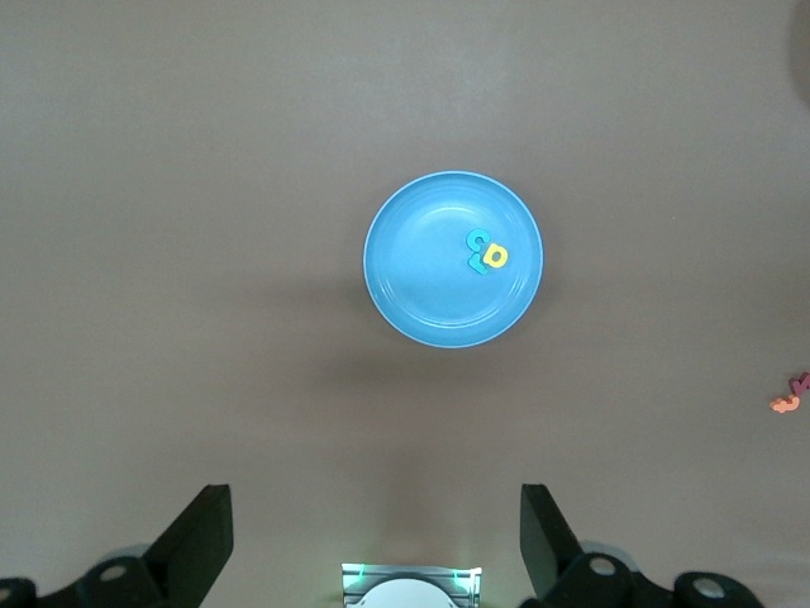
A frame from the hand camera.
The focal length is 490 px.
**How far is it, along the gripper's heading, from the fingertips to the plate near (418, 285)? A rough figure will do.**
16 inches

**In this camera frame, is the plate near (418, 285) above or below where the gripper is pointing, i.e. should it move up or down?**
up

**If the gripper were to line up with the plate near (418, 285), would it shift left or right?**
right

